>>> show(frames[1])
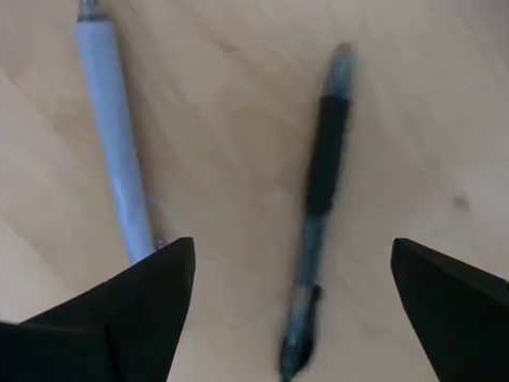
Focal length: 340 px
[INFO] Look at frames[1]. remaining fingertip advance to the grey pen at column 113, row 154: 2cm
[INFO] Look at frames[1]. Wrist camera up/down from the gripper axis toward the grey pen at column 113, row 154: Up
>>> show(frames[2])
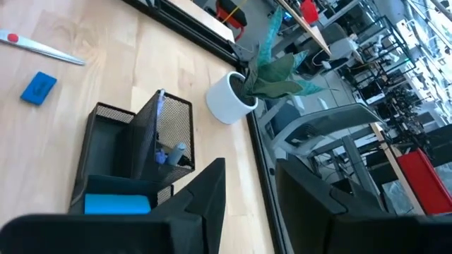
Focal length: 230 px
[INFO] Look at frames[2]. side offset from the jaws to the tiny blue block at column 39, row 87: Left 24cm
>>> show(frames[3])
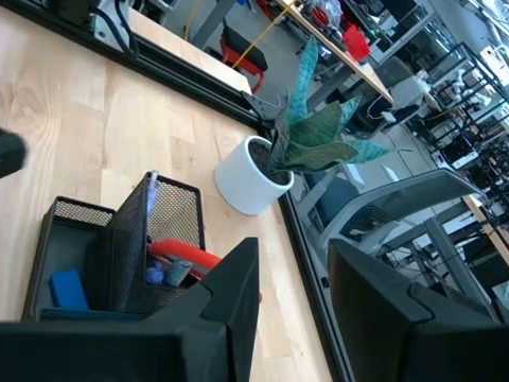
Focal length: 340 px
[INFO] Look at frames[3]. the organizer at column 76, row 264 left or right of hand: Left
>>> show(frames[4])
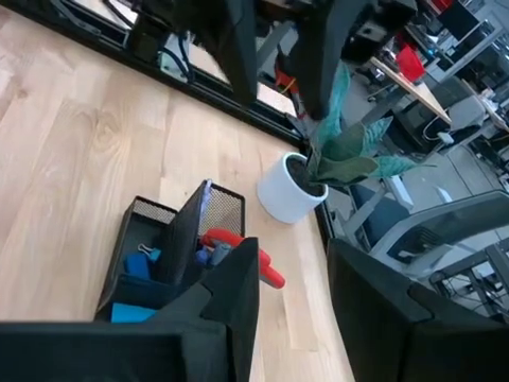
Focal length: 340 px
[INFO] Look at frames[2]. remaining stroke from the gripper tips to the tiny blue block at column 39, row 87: 18cm
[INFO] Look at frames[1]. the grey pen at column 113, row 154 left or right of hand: Left
